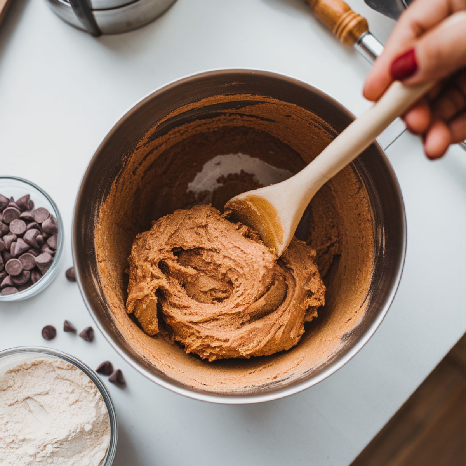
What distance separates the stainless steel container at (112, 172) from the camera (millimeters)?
around 435 mm

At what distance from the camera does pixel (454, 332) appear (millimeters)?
around 501 mm

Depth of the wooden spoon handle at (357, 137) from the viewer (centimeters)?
around 37.6 cm

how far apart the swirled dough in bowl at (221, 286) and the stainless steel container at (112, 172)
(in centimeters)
around 11.4 cm

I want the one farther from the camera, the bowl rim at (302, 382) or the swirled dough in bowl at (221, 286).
the swirled dough in bowl

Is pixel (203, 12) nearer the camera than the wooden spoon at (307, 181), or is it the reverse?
the wooden spoon at (307, 181)

